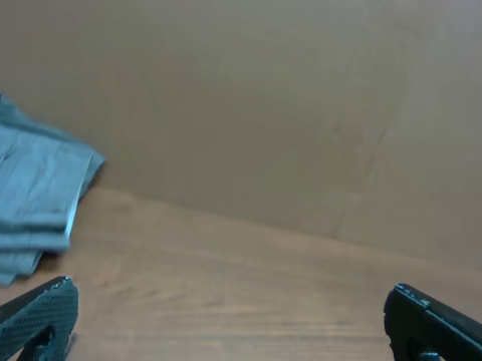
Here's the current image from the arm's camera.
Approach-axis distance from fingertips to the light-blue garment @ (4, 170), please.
about 30.2 cm
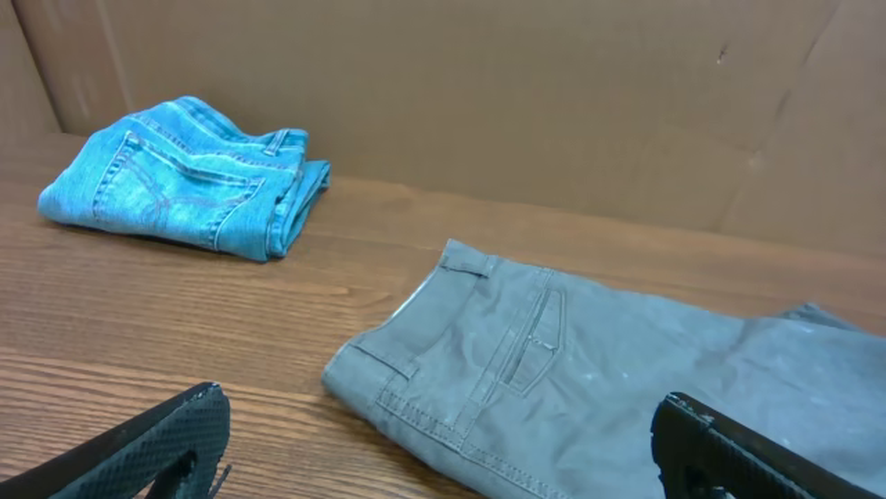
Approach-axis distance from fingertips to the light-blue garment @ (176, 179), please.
about 35.6 cm
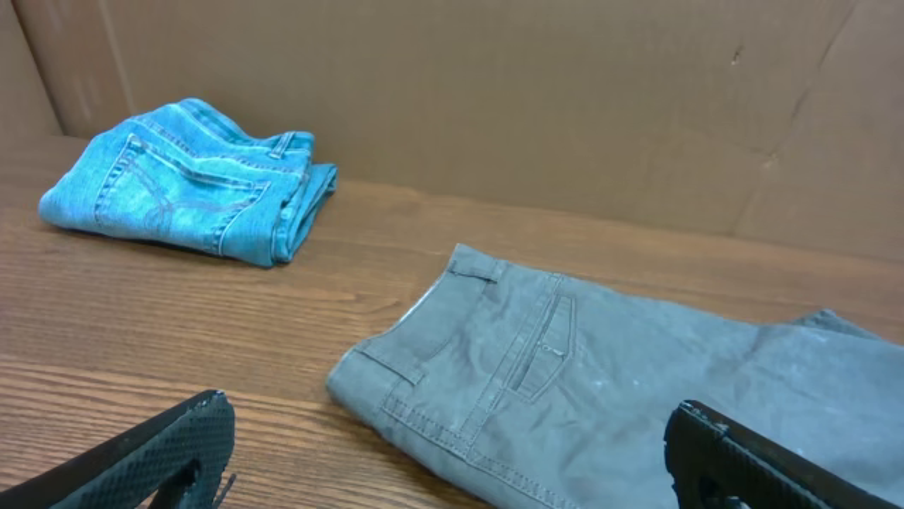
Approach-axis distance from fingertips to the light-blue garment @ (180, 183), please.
about 35.6 cm
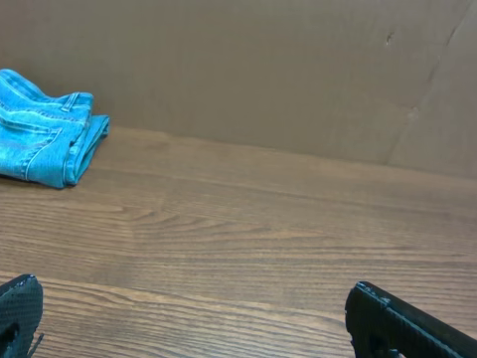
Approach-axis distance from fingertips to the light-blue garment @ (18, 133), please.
about 35.6 cm
